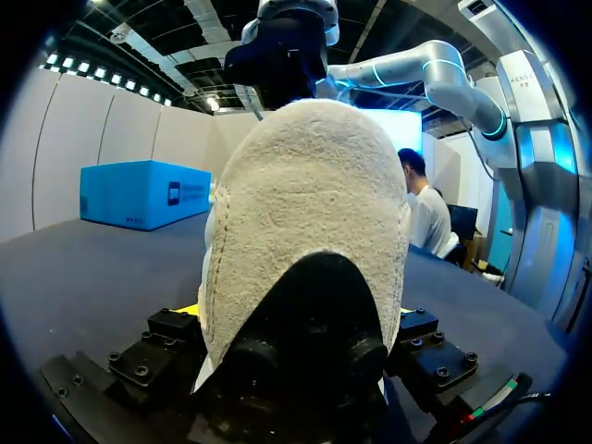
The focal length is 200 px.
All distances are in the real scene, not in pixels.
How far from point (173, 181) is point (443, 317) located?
538mm

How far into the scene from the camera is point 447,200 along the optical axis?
2134 millimetres

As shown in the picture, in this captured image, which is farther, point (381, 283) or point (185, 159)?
point (185, 159)

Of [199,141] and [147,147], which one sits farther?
[199,141]

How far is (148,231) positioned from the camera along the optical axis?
1.028ft

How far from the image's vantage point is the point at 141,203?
29.7 cm

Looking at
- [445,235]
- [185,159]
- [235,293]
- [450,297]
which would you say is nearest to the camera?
[235,293]

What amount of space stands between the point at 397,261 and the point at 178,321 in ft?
0.28

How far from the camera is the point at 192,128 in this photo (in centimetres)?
213.2

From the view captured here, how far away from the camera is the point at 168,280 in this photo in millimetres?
165

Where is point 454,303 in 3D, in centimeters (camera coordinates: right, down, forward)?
(19.5, 9.4, 16.4)

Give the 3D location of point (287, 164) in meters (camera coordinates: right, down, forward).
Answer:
(-0.002, -0.019, 0.057)

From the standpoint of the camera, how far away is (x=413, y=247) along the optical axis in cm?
45.1

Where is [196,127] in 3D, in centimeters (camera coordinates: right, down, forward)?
(-132.3, -134.5, 216.8)

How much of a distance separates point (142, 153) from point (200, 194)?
2.04 m

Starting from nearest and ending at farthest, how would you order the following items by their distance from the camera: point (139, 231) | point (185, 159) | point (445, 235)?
point (139, 231)
point (445, 235)
point (185, 159)

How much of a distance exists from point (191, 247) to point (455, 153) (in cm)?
335.2

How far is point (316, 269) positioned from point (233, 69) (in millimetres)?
227

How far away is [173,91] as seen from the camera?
11.499ft

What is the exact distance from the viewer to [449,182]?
2094 mm

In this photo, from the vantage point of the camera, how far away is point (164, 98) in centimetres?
350.5

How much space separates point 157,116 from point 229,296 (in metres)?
2.70
